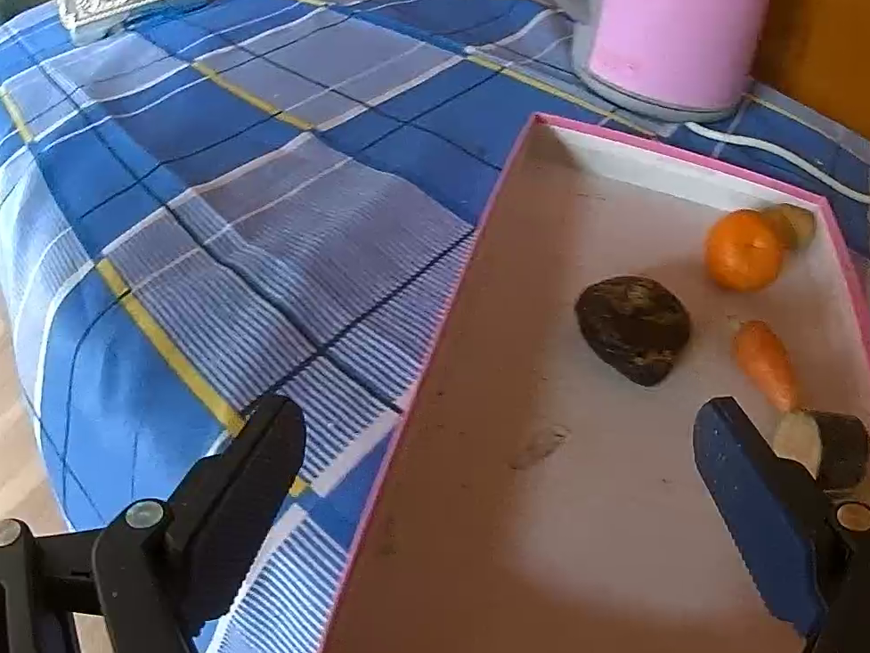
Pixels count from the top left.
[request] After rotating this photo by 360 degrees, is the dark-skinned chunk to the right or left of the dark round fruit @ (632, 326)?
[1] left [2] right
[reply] 2
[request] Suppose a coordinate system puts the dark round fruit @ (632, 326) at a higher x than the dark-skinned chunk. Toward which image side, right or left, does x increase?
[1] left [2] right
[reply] 1
